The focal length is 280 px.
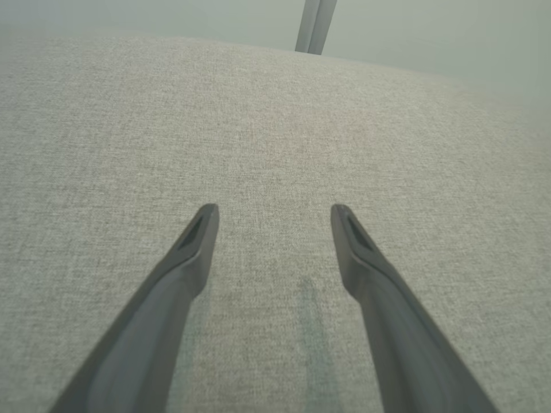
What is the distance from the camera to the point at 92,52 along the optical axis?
9.42 inches

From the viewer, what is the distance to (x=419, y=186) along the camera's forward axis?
189mm

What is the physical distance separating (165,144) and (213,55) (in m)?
0.157

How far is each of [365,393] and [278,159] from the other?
130 millimetres

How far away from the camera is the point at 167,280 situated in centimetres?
7.4

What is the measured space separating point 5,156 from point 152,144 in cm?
8.0

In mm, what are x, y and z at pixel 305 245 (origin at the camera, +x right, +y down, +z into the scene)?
(16, 20, 144)

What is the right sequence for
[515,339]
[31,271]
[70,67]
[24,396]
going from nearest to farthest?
[24,396] < [31,271] < [515,339] < [70,67]

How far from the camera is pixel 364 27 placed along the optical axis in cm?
62.5

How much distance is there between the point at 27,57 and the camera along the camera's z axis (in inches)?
8.53

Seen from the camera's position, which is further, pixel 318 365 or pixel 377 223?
pixel 377 223

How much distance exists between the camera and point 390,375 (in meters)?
0.064

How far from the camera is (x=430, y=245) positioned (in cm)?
15.9

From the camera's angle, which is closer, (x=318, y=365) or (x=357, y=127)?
(x=318, y=365)

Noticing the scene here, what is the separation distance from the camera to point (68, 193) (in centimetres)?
13.7

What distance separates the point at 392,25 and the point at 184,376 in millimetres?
778

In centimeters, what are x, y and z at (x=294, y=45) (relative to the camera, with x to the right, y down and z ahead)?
(4.6, -37.5, 62.7)

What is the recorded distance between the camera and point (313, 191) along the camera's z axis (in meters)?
0.168

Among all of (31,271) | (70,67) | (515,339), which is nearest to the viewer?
(31,271)

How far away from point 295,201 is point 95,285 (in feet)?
0.347

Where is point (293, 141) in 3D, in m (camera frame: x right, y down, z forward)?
(0.013, -0.046, 0.195)

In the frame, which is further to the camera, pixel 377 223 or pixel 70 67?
pixel 70 67

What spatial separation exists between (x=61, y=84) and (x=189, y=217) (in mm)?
163
